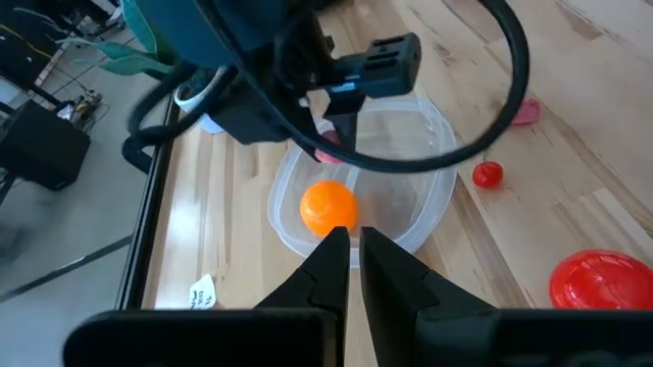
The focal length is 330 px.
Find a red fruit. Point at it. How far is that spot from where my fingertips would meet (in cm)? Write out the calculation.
Where the fingertips would meet: at (359, 244), depth ~ 11.0 cm
Red fruit: at (488, 171), depth ~ 27.2 cm
Ahead = object depth - fingertip depth = 27.2 - 11.0 = 16.2 cm
Right of the fingertips ~ 12.1 cm
Down from the fingertips ~ -3.1 cm
Straight-line distance = sqrt(ahead**2 + right**2 + down**2) = sqrt(16.2**2 + 12.1**2 + (-3.1)**2) = 20.5 cm
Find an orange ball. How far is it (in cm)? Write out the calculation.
Pixel: (328, 207)
Edges: (300, 213), (355, 202)
Size in the image = sqrt((355 - 300)**2 + (213 - 202)**2) = 56 px
True size ~ 5.2 cm
Distance = focal length * true size / size in the image = 330 * 5.2 / 56 = 30.6 cm
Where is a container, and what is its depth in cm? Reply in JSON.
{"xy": [404, 130], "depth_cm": 35.4}
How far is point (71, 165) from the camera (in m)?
2.993
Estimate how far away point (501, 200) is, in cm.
26.7
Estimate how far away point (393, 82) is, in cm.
20.8
